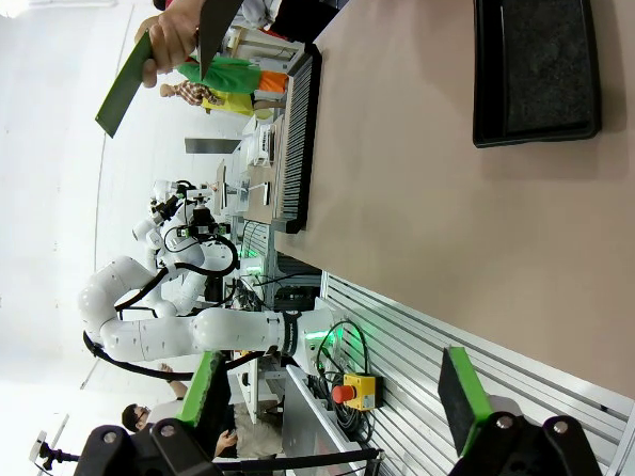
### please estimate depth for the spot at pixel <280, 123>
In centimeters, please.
Approximately 202.6 cm.

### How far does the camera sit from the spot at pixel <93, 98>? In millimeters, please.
I'd say 4523 mm.

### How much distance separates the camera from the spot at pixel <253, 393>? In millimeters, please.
Somewhere near 2193 mm.

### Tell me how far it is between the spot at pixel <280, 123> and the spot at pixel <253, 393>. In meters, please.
That's roughly 1.589 m.

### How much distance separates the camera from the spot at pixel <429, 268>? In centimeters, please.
Maybe 44.4 cm.

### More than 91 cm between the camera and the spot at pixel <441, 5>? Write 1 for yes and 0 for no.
0

